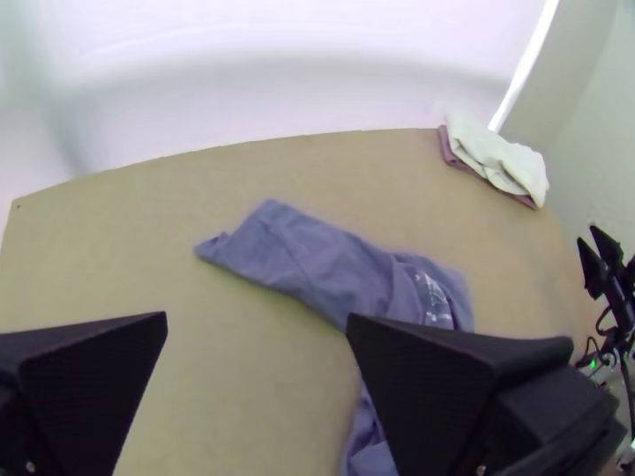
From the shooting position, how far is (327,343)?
356 millimetres

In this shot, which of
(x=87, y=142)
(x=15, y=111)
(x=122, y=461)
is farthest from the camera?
(x=87, y=142)

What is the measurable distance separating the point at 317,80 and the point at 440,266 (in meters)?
0.430

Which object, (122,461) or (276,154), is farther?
(276,154)

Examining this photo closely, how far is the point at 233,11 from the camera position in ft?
1.255

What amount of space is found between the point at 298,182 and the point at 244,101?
8.30 inches

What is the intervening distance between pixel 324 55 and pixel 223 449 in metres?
0.662

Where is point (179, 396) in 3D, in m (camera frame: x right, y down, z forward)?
(-0.146, 0.178, 0.279)

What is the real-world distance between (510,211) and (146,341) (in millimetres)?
726

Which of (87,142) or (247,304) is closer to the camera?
(247,304)

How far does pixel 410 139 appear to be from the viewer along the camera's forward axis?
2.134 ft

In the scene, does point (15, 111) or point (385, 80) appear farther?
point (385, 80)

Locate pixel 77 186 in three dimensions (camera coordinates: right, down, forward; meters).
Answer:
(-0.411, -0.095, 0.403)

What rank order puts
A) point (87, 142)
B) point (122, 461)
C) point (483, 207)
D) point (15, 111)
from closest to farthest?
point (122, 461) < point (15, 111) < point (87, 142) < point (483, 207)

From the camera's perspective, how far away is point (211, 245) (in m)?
0.390

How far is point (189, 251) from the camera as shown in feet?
1.260

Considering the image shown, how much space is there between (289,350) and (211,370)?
0.095 metres

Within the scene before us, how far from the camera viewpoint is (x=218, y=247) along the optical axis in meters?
0.387

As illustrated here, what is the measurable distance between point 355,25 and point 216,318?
0.580 meters

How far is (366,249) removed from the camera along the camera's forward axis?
1.363 feet

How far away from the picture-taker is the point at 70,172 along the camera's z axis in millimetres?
449

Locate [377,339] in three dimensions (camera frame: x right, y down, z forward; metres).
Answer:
(0.020, 0.032, 0.092)

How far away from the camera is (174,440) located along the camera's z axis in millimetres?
249
